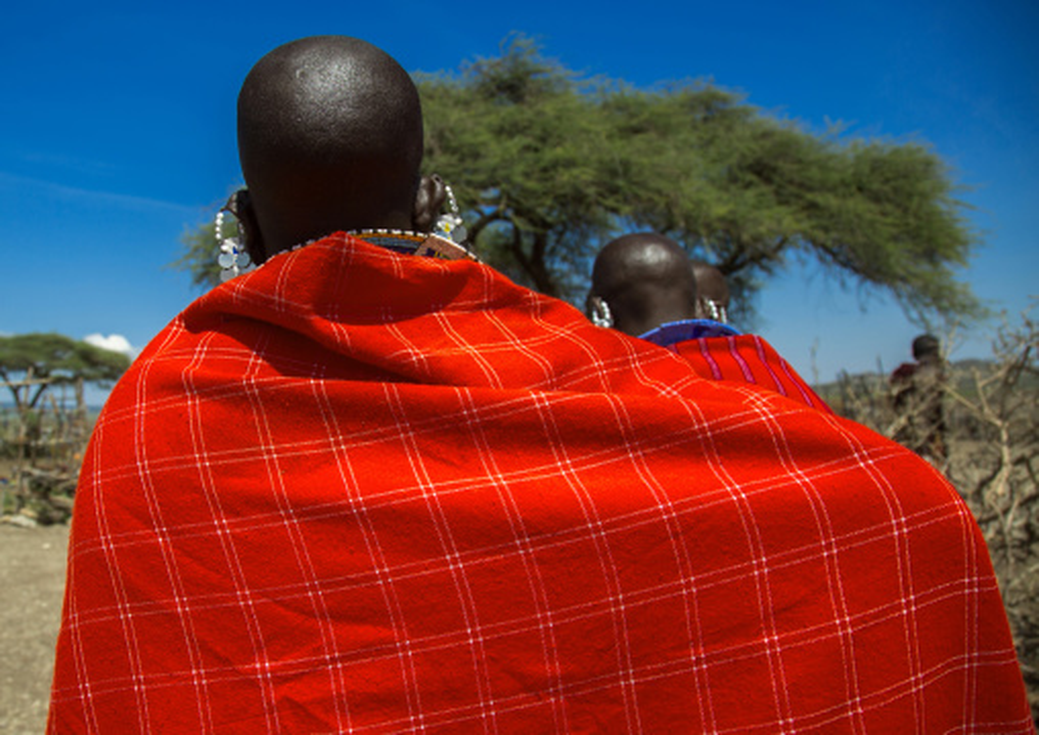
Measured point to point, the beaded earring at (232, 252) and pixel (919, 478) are 60.3cm apart.
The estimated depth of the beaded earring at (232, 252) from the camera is 112.3cm.
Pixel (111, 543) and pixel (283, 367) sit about 18.7cm from each other.
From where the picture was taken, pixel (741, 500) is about 102.5cm away.
